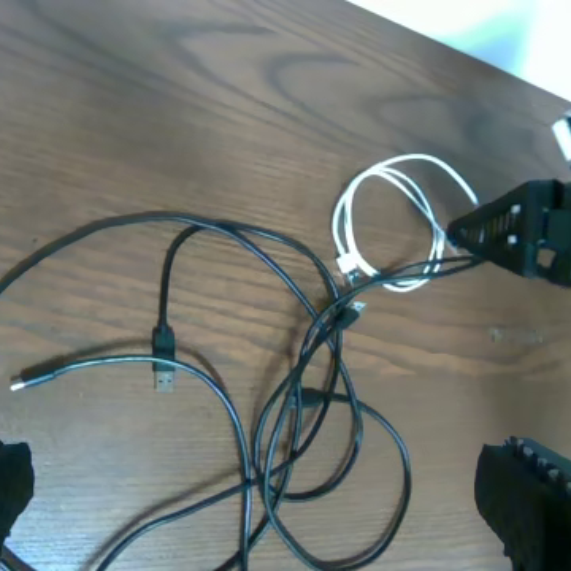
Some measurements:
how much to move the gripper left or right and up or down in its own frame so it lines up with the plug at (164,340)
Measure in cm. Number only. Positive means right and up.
(-6.4, -11.7)

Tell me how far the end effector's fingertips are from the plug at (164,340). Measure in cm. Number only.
26.6

